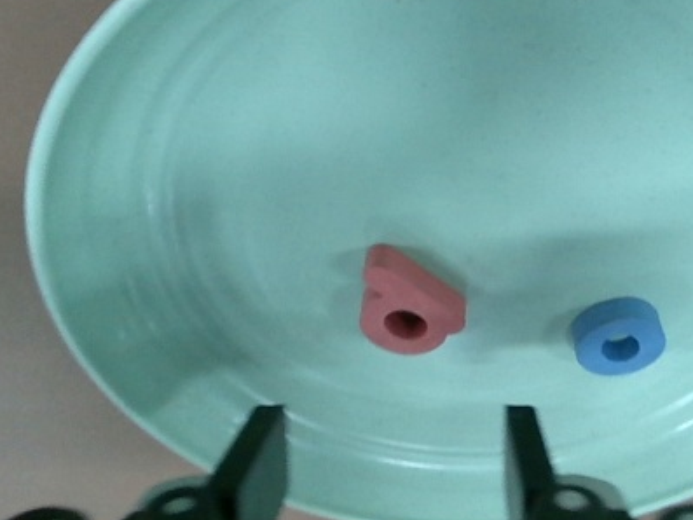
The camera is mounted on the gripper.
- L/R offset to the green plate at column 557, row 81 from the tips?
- 36 mm to the right or so.
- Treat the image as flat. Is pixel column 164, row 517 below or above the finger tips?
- In the image, pixel column 164, row 517 is below the finger tips.
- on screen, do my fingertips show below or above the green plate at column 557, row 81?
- The fingertips appear below the green plate at column 557, row 81 in the 2D image.
